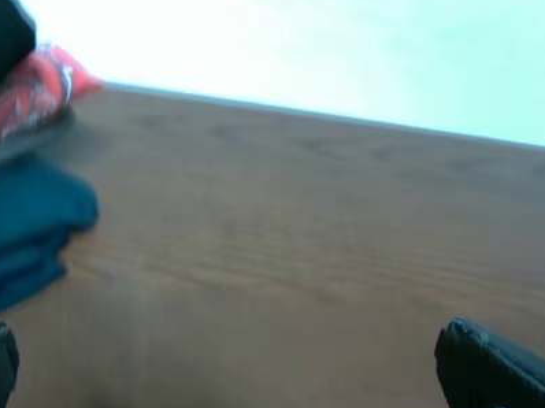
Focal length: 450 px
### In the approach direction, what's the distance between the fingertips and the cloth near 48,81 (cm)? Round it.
24 centimeters

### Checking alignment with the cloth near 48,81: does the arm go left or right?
left

